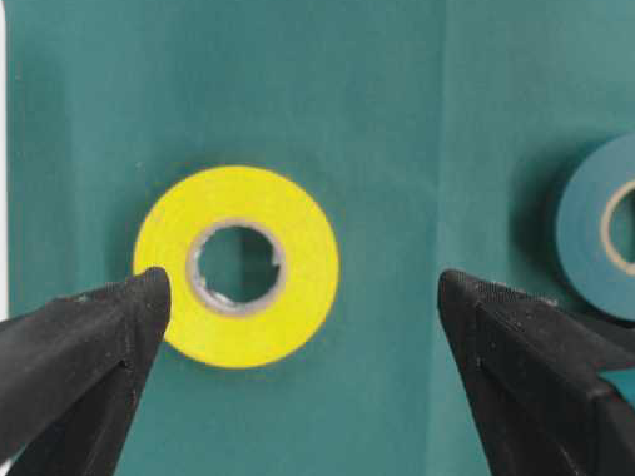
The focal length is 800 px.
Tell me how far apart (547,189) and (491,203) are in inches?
0.91

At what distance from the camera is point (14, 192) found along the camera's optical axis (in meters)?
0.304

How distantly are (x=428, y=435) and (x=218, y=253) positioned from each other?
0.112 meters

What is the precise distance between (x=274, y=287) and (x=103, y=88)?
10.1 cm

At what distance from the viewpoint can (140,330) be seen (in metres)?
0.147

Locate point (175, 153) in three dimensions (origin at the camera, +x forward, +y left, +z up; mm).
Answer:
(308, 55, 33)

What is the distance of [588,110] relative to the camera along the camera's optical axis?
317mm

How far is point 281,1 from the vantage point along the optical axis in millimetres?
307

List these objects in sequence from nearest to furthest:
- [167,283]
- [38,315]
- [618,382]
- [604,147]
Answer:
[618,382] < [38,315] < [167,283] < [604,147]

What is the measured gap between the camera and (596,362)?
4.07 inches

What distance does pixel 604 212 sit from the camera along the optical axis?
0.301 metres

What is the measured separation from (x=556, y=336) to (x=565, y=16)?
232 millimetres

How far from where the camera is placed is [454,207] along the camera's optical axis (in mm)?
316

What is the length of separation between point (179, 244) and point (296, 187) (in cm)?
4.8

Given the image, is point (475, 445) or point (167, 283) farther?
point (475, 445)

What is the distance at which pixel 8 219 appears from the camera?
0.305m

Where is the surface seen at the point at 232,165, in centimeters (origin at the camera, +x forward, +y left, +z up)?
(30.9, 3.3, 2.8)

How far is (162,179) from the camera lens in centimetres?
30.8

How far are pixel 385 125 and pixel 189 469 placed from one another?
157 mm

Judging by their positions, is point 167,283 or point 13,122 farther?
point 13,122

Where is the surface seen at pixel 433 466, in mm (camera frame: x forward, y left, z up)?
(322, -47, -93)

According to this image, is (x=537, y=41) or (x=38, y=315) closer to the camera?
(x=38, y=315)

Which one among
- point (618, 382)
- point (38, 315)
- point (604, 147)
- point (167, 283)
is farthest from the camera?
point (604, 147)
